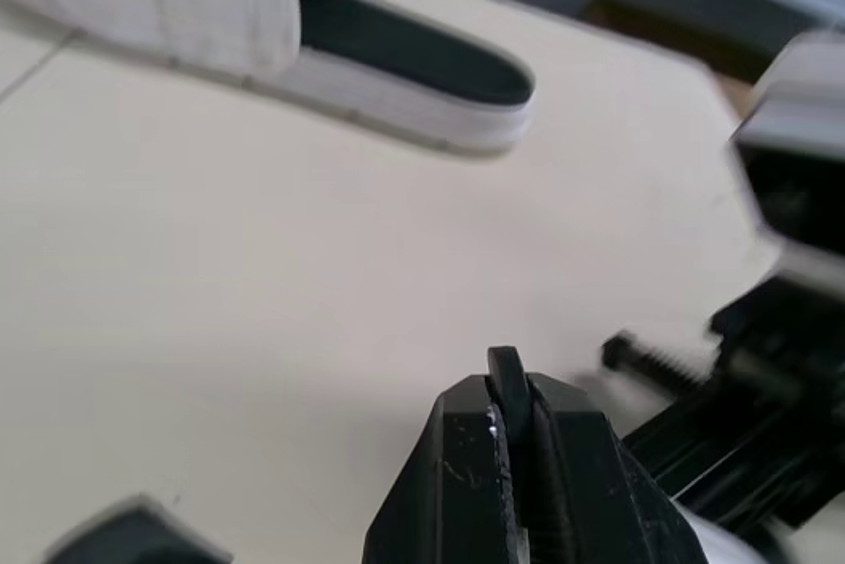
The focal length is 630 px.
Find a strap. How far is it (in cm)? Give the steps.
Position in the image: (220, 16)
Endpoints: (74, 19), (300, 19)
Apparent size = 300 - 74 = 226 px
Real size ≈ 10.0 cm
Depth = focal length × real size / apparent size = 630 × 10.0 / 226 = 27.9 cm
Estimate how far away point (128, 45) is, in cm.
28.2
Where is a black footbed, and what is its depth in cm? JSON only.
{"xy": [469, 72], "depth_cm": 31.1}
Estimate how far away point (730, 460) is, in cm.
15.3
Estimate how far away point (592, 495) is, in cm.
6.7
